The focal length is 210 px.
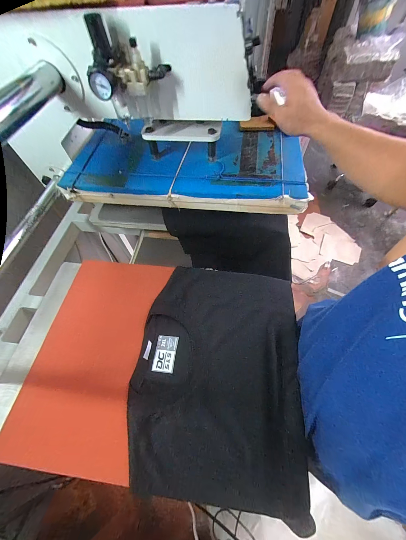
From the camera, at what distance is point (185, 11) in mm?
331

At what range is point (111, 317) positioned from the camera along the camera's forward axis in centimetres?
45.9

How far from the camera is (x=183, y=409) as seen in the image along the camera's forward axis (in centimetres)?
36.2

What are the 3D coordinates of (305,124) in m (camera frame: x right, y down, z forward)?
(0.189, -0.271, 0.388)

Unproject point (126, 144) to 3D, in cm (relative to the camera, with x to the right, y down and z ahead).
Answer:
(-21.4, -35.3, 58.7)

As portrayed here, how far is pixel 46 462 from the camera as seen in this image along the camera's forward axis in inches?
13.52

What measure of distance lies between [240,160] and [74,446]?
26.60 inches

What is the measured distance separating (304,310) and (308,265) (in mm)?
396

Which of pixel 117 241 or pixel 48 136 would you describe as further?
pixel 117 241

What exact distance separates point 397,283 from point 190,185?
42.3 cm

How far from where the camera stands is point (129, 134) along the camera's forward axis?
57.8 centimetres

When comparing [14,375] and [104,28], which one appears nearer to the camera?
[104,28]

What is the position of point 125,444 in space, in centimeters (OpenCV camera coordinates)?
(-12.6, 28.5, 34.2)

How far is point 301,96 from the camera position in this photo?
0.373m

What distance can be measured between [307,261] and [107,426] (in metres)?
1.591

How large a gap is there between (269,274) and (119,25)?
0.621 m

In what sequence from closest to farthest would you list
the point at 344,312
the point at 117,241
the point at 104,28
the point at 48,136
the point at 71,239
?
the point at 344,312 → the point at 104,28 → the point at 48,136 → the point at 71,239 → the point at 117,241

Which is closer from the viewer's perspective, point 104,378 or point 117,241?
point 104,378

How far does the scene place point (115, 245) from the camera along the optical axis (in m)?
1.241

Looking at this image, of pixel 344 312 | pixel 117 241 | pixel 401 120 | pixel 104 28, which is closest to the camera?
pixel 344 312

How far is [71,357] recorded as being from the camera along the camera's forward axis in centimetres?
41.9

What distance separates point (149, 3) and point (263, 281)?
541 millimetres

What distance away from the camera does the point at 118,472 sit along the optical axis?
12.81 inches
